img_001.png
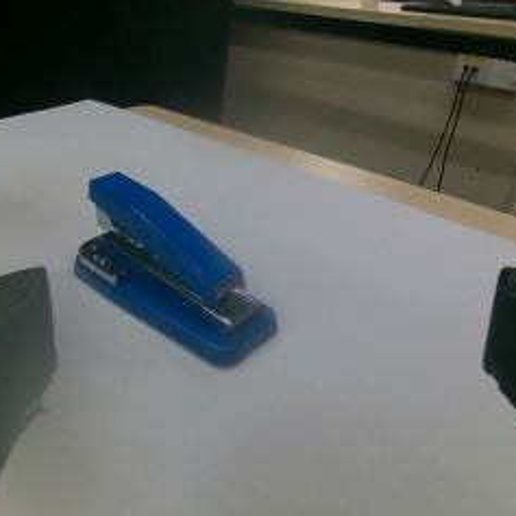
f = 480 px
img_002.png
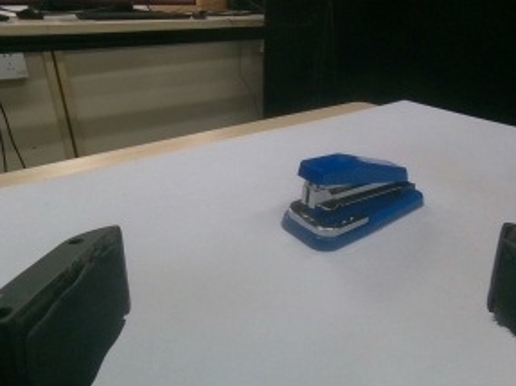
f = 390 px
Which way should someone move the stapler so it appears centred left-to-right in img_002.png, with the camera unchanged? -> Left.
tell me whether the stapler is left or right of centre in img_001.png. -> Left.
